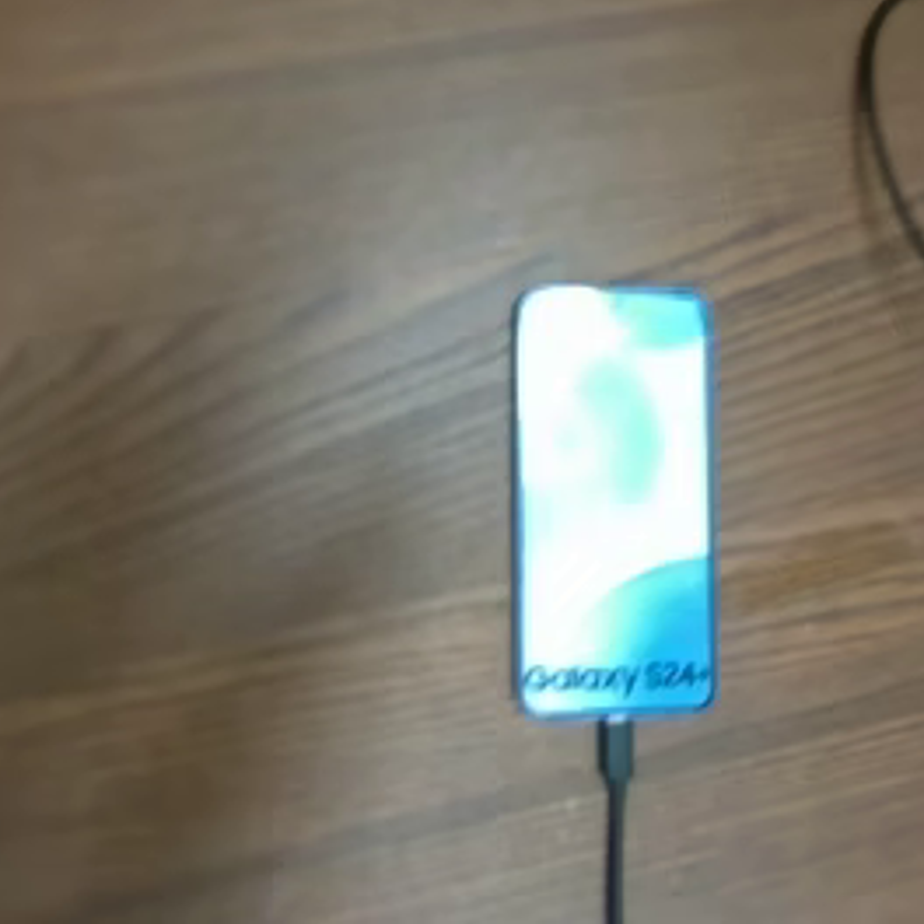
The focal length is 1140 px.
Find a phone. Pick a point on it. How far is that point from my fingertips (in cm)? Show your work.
Where the fingertips would meet: at (488, 698), depth ≈ 9.5 cm
Phone: at (610, 344), depth ≈ 43.8 cm
Forward = object depth - fingertip depth = 43.8 - 9.5 = 34.3 cm
Right of the fingertips ≈ 4.3 cm
Down from the fingertips ≈ -1.5 cm
Straight-line distance = √(forward² + right² + down²) = √(34.3² + 4.3² + (-1.5)²) = 34.6 cm
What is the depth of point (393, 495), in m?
0.426
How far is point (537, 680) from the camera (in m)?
0.418
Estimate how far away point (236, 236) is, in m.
0.430
